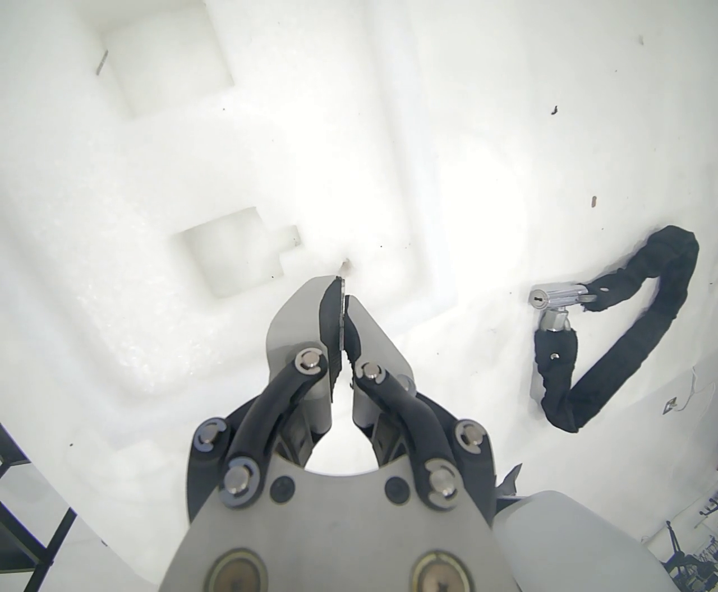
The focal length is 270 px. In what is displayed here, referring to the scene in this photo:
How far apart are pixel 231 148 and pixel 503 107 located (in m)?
0.174

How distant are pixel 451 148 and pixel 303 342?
0.511 feet

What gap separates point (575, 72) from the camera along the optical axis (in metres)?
0.173

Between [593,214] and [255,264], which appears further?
[593,214]

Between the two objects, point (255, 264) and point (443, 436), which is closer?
point (443, 436)

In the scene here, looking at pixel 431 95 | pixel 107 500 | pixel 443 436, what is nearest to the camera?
pixel 443 436

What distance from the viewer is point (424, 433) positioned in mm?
69

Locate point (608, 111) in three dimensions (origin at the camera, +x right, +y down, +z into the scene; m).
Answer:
(0.209, -0.149, 0.189)

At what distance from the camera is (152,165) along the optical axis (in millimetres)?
133

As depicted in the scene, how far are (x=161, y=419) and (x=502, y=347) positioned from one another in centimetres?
27.4

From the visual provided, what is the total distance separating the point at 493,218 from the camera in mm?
192

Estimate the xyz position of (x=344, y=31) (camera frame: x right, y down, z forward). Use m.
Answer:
(0.000, -0.144, 0.135)

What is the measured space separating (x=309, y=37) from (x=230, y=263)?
0.128m

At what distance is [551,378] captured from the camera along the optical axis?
9.55 inches

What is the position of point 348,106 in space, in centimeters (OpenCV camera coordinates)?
(0.3, -10.9, 14.8)

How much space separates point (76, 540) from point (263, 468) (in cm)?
158.0

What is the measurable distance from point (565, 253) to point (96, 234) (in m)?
0.332

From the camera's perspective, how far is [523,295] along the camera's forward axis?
0.223 metres

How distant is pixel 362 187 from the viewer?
163 mm

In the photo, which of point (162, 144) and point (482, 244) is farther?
point (482, 244)

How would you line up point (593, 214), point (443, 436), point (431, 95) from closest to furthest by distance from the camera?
point (443, 436), point (431, 95), point (593, 214)

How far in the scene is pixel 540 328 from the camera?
0.238m

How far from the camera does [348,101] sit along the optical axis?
0.147 metres
